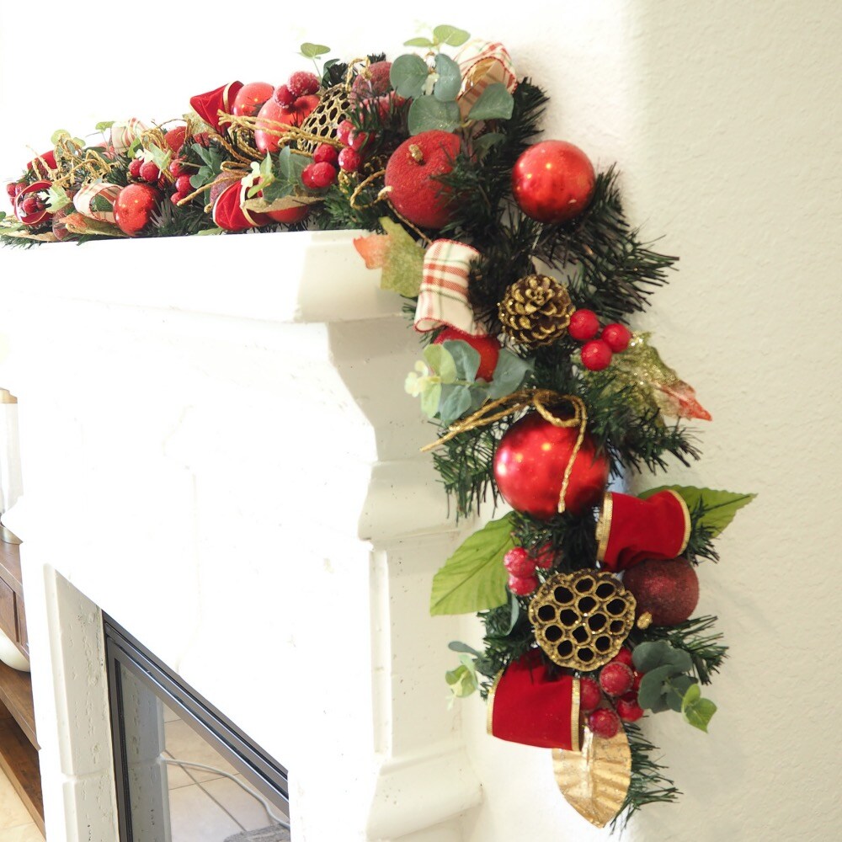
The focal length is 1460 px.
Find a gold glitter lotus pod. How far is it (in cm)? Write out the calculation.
Pixel: (582, 618)
Edges: (535, 636), (634, 598)
Apparent span = sqrt((634 - 535)**2 + (636 - 598)**2) = 106 px
Real span ~ 7.5 cm
Depth = focal length * real span / apparent span = 1460 * 7.5 / 106 = 103.3 cm
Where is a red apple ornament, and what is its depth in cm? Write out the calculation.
Pixel: (422, 177)
Edges: (415, 224), (428, 131)
Apparent span = sqrt((428 - 415)**2 + (224 - 131)**2) = 94 px
Real span ~ 6.9 cm
Depth = focal length * real span / apparent span = 1460 * 6.9 / 94 = 107.2 cm
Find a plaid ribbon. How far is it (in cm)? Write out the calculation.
Pixel: (446, 289)
Edges: (446, 325), (447, 240)
Apparent span = sqrt((447 - 446)**2 + (325 - 240)**2) = 85 px
Real span ~ 6.1 cm
Depth = focal length * real span / apparent span = 1460 * 6.1 / 85 = 104.8 cm
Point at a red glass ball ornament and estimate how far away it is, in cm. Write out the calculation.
Pixel: (546, 467)
Edges: (496, 451), (604, 487)
Apparent span = sqrt((604 - 496)**2 + (487 - 451)**2) = 114 px
Real span ~ 8.1 cm
Depth = focal length * real span / apparent span = 1460 * 8.1 / 114 = 103.7 cm
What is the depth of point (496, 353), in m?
1.07
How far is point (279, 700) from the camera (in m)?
1.56
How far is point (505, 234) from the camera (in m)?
1.09
